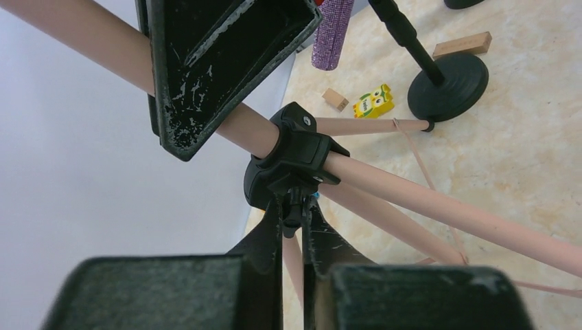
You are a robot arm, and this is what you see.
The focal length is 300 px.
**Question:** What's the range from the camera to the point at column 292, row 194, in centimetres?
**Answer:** 14.3

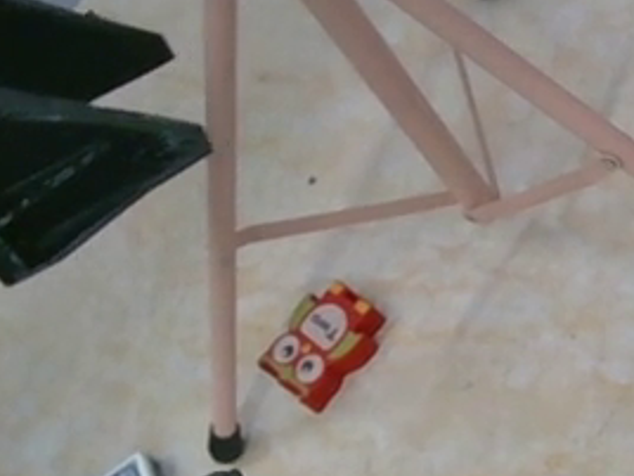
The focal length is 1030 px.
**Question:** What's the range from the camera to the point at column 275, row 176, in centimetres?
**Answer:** 72.9

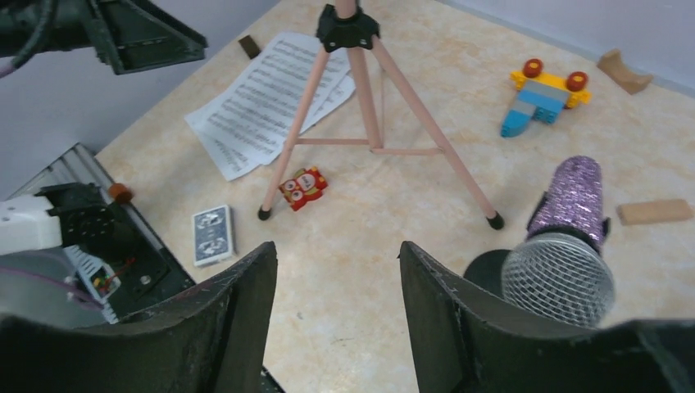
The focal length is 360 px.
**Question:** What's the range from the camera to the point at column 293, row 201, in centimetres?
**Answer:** 55.8

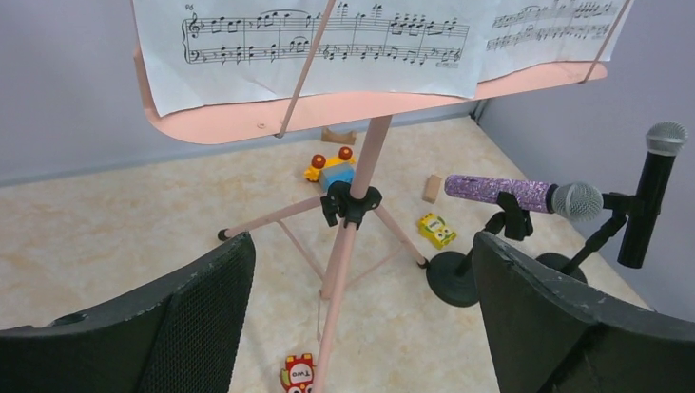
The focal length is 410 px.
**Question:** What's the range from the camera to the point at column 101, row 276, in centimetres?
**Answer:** 62.8

